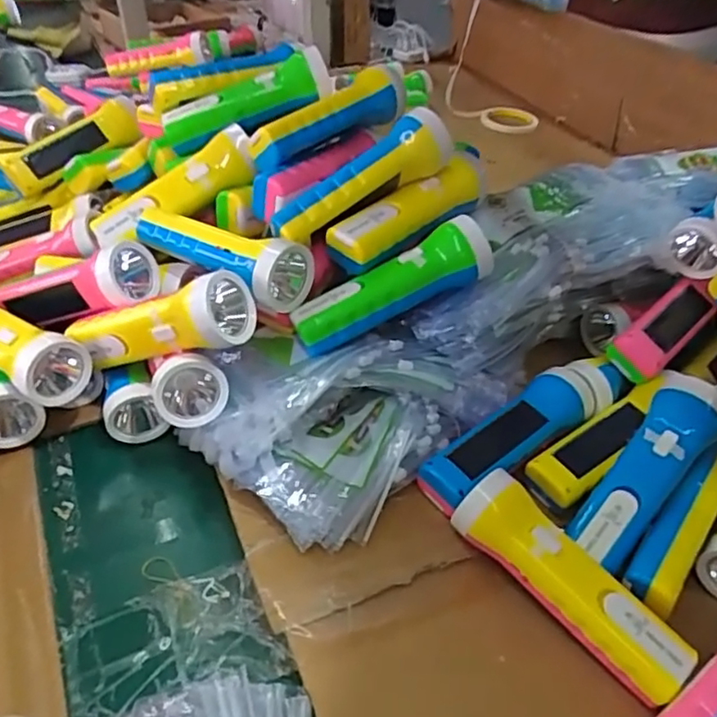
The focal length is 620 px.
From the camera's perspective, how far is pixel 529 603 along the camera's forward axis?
41.7cm

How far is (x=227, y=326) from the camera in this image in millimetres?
457

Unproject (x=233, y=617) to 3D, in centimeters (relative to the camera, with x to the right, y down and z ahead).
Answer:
(-8.2, 17.1, 41.2)

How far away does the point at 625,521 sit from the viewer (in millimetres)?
431

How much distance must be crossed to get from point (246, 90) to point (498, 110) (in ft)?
1.877

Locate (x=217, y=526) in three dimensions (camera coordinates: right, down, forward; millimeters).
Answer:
(-107, 127, 471)

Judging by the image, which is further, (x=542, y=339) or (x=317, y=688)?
(x=542, y=339)

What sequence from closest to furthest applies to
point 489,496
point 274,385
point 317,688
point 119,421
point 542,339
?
point 317,688
point 489,496
point 274,385
point 119,421
point 542,339

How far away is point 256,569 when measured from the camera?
426 mm

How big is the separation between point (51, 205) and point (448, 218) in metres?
0.446

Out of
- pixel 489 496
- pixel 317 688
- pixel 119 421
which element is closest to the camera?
pixel 317 688

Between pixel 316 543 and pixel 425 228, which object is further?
pixel 425 228

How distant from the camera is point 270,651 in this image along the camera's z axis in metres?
0.395

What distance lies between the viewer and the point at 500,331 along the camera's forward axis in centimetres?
50.6

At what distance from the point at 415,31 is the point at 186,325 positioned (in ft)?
3.422

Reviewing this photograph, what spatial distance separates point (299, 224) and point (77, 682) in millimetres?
349

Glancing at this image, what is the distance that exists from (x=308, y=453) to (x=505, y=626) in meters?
0.177

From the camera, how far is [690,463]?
1.457 feet

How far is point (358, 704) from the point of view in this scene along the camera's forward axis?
0.370 metres

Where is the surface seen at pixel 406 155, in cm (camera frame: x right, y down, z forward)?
(3.9, -16.4, 50.7)

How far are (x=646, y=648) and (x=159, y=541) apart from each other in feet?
1.100

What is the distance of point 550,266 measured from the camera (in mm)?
509

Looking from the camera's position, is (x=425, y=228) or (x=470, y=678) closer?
(x=470, y=678)
